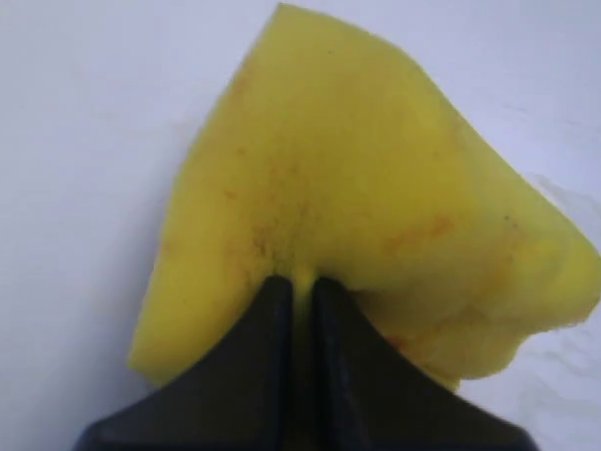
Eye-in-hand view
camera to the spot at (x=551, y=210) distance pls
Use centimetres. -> 17.8 centimetres
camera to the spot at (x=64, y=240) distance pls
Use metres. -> 0.179 metres
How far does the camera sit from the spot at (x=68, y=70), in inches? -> 7.6 inches
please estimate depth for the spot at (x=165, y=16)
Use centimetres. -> 20.0 centimetres
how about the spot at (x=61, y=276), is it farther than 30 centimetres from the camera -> nope
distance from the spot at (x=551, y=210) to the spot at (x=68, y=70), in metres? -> 0.192 metres
